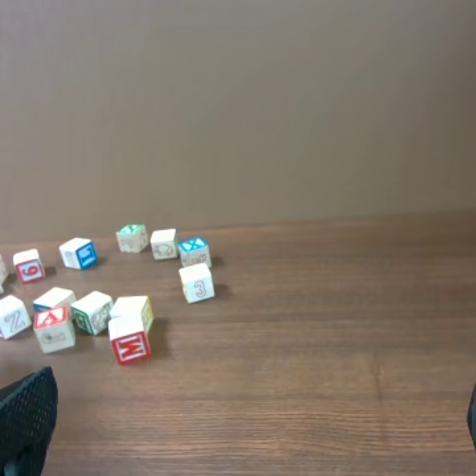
The bird cube at (197, 284), relative to the gripper: left side or right side? Format: JSON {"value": "left"}
Does the TCP fall short of the bird cube at (197, 284) after 80 cm along its heading? Format: JSON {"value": false}
